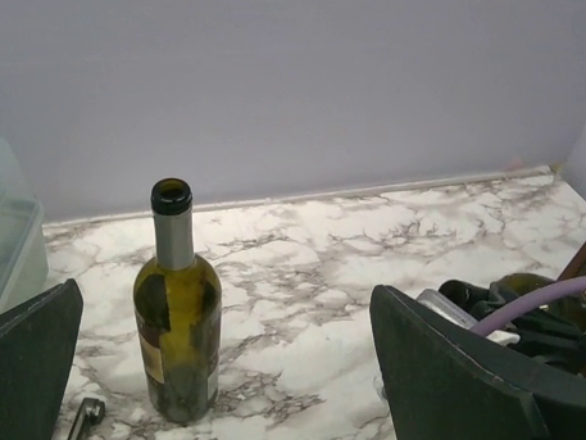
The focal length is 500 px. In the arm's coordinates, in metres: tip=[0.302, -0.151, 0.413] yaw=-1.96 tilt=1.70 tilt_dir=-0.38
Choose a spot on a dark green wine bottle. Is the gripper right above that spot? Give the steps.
Dark green wine bottle: at (176, 291)
Spot straight below the gripper: below the image
Error right in the image ≈ -0.034 m
Error up in the image ≈ 0.163 m
Image right, in the arm's axes = (cos(yaw), sin(yaw)) = (cos(-1.96), sin(-1.96)) = (-0.379, -0.925)
Image up, in the arm's axes = (-sin(yaw), cos(yaw)) = (0.925, -0.379)
Move = error right × image right + error up × image up = -0.034 × (-0.379, -0.925) + 0.163 × (0.925, -0.379) = (0.164, -0.030) m
Goal = tip + move = (0.302, -0.151) + (0.164, -0.030) = (0.466, -0.181) m
Length of the move = √(0.164² + (-0.030)²) = 0.167 m
Lined up (within 0.02 m)? 0.167 ≥ 0.02, so no
